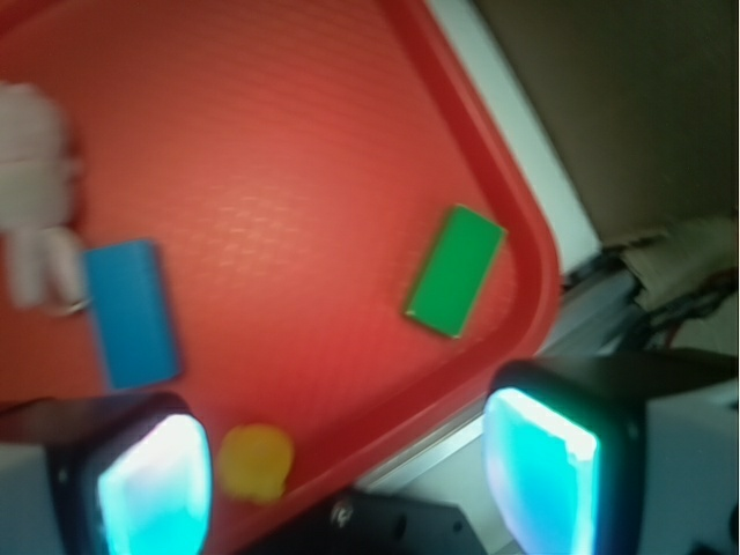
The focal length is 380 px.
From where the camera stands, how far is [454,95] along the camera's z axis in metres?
0.193

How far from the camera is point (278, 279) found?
18.2 cm

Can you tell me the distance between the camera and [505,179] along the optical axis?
0.192m

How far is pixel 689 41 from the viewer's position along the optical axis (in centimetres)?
13.4

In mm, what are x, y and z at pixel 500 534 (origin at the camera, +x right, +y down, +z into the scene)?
(79, 134, 193)

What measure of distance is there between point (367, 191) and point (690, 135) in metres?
0.150

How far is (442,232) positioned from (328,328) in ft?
0.240

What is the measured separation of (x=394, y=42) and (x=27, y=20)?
191 millimetres

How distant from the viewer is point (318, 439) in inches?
7.10

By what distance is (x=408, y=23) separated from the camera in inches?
7.59

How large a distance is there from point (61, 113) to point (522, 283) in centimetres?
24.3

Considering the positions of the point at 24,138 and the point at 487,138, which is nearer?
the point at 24,138

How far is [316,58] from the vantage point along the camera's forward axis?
0.193 meters

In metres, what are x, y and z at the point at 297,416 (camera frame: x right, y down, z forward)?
(-0.025, 0.063, 0.179)

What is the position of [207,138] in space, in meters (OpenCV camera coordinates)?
(-0.069, -0.069, 0.180)

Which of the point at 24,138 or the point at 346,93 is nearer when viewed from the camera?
the point at 24,138

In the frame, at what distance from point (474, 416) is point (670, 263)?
143 mm

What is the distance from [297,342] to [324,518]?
78 millimetres

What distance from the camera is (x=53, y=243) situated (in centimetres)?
14.9

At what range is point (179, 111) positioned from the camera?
0.178m
